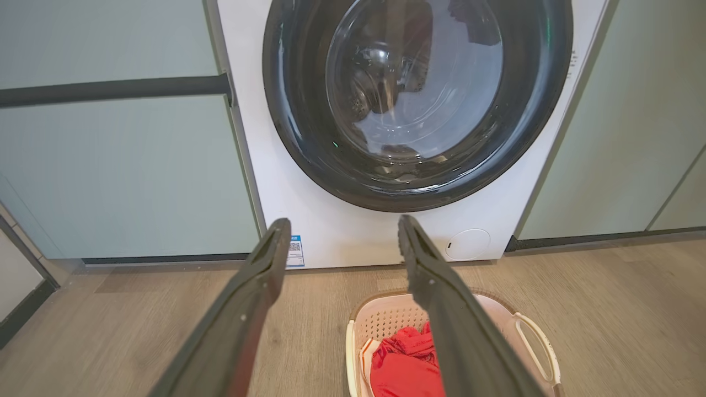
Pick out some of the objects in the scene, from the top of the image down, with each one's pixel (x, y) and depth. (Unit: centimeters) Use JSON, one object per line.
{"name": "white washing machine", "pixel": [357, 116], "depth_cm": 49.0}
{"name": "light green cabinet", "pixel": [152, 177], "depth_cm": 52.6}
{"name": "pink laundry basket", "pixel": [379, 317], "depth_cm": 50.8}
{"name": "red cloth", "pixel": [405, 364], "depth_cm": 46.5}

